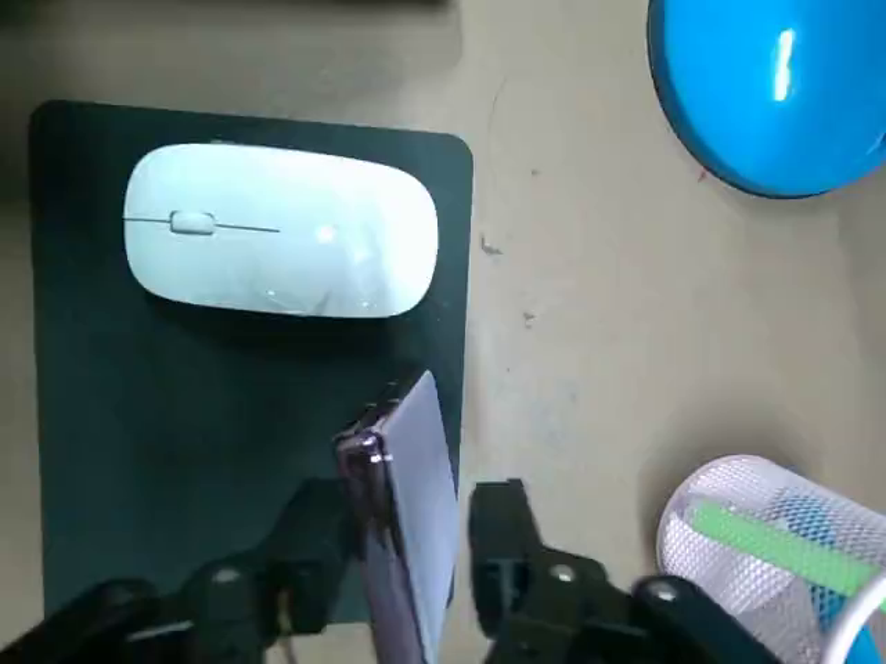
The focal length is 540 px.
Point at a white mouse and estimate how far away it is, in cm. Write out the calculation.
Position in the image: (281, 231)
Endpoints: (124, 215), (438, 247)
Apparent size = √((438 − 124)² + (247 − 215)²) = 316 px
True size ≈ 11.0 cm
Depth = focal length × true size ÷ apparent size = 540 × 11.0 ÷ 316 = 18.8 cm
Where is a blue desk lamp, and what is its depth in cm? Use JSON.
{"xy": [769, 83], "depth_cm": 22.8}
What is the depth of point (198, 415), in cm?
21.1
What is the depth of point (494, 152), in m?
0.22
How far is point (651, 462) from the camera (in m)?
0.25
